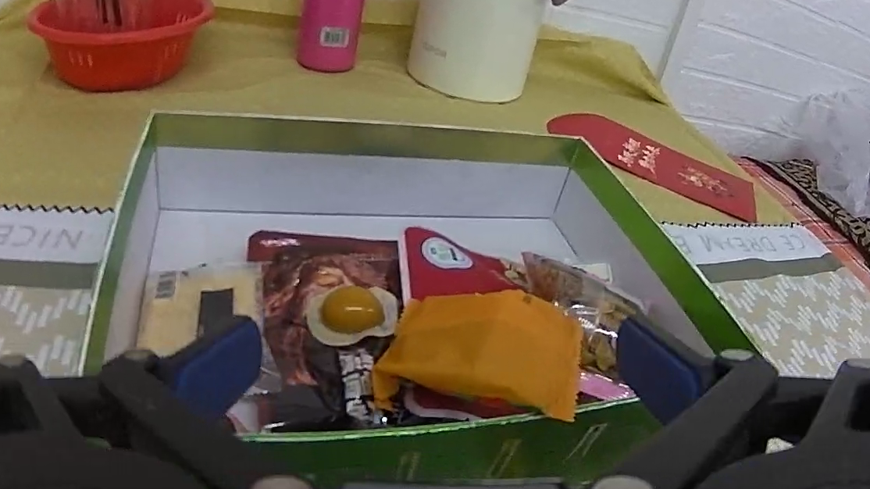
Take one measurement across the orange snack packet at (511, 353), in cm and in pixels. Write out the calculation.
Actual size ~ 7.6 cm
Edges: (391, 345), (579, 358)
Size in the image = sqrt((579 - 391)**2 + (358 - 345)**2) = 188 px
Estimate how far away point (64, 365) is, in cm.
21.8
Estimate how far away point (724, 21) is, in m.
0.772
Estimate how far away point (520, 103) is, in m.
0.624
